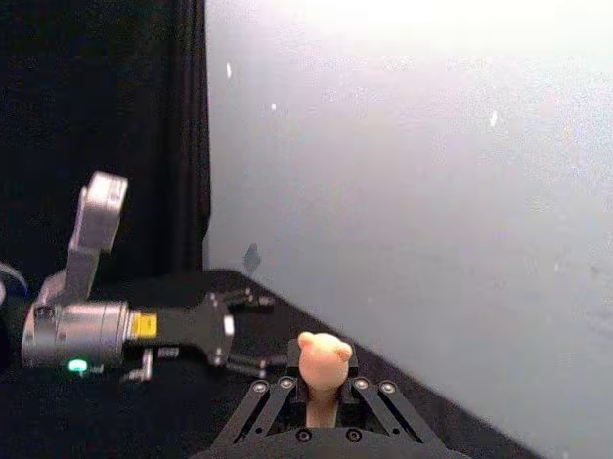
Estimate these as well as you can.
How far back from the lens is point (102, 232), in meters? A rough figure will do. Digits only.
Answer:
0.26
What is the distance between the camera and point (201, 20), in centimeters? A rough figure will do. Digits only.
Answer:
90
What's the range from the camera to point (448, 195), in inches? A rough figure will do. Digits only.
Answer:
19
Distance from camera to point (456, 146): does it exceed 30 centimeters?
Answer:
yes
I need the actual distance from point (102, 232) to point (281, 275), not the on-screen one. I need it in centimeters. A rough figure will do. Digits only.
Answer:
53
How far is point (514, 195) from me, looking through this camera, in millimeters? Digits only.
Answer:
428
